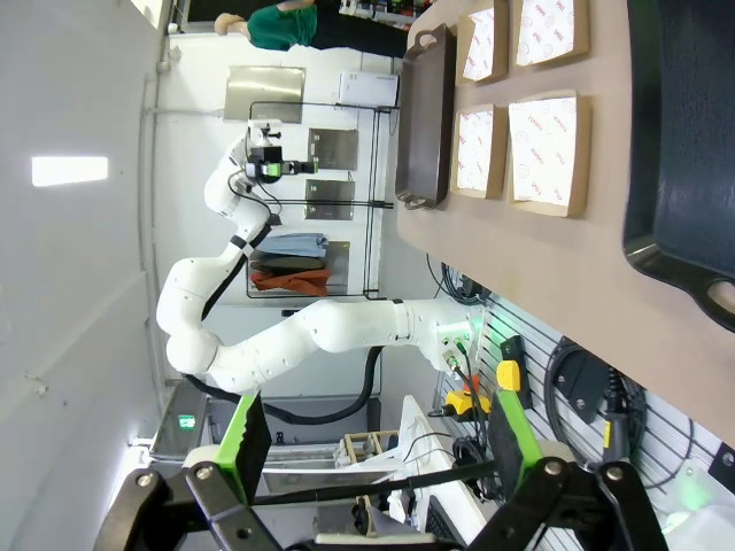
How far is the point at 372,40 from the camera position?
2.568 m

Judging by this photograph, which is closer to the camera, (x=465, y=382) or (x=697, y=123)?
(x=697, y=123)

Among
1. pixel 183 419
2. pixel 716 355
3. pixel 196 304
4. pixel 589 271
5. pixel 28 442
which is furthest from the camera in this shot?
pixel 183 419

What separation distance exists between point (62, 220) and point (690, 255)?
287.2 centimetres

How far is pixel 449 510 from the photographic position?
93.7 cm

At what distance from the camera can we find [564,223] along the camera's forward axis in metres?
0.457

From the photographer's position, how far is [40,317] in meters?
1.811

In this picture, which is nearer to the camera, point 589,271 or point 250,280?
point 589,271

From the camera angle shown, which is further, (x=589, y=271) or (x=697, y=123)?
(x=589, y=271)

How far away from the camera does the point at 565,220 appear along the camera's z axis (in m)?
0.455

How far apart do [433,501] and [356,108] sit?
13.171 ft

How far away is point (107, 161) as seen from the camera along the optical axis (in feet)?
8.892

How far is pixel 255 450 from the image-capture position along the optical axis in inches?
4.53

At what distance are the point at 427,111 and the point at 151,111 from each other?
3753 millimetres

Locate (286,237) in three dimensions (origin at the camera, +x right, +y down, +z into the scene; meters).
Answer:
(-0.899, -0.499, 4.245)

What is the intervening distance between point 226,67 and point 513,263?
4248 millimetres

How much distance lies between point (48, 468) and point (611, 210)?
8.694 ft

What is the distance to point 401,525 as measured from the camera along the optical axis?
1111 mm

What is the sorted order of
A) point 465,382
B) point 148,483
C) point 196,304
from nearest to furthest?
point 148,483 < point 196,304 < point 465,382

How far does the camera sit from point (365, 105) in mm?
4087

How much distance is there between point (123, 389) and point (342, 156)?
10.282 feet

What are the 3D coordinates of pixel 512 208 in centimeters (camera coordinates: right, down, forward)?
(20.1, -11.0, 57.0)

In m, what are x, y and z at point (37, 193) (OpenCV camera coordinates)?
(-1.873, -0.512, 1.747)
